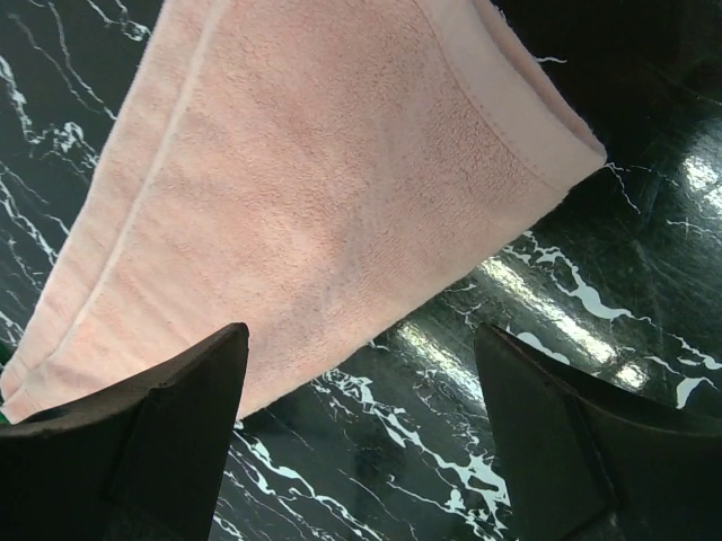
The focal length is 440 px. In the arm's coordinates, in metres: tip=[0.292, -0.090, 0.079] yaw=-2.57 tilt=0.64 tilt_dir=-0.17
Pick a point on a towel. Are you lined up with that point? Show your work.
Towel: at (314, 162)
Spot straight below the gripper: (414, 279)
Error right in the image ≈ -0.055 m
Error up in the image ≈ 0.042 m
Image right, in the arm's axes = (cos(yaw), sin(yaw)) = (cos(-2.57), sin(-2.57)) = (-0.841, -0.541)
Image up, in the arm's axes = (-sin(yaw), cos(yaw)) = (0.541, -0.841)
Move = error right * image right + error up * image up = -0.055 * (-0.841, -0.541) + 0.042 * (0.541, -0.841) = (0.069, -0.006) m
New position = tip + move = (0.292, -0.090) + (0.069, -0.006) = (0.361, -0.096) m
Length of the move = sqrt(0.069^2 + (-0.006)^2) = 0.069 m
Lined up (within 0.02 m)? 0.069 >= 0.02, so no
